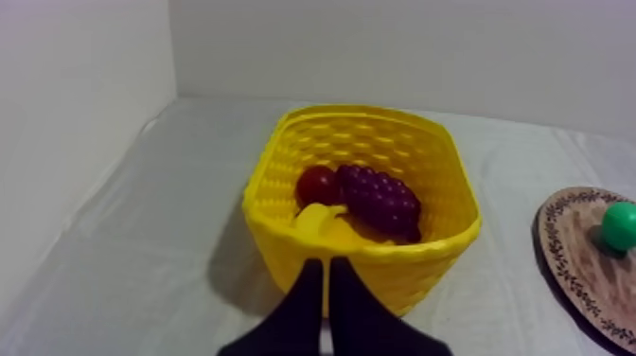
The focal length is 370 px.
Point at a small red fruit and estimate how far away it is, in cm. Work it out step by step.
Pixel: (318, 182)
Opposite edges: (296, 188), (337, 184)
Apparent span = sqrt((337 - 296)^2 + (188 - 184)^2) = 41 px
Actual span ≈ 4.7 cm
Distance = focal length * actual span / apparent span = 370 * 4.7 / 41 = 42.4 cm
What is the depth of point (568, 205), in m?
0.42
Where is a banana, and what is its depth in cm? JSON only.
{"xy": [322, 222], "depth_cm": 38.2}
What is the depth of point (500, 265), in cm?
35.1
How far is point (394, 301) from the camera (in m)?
0.27
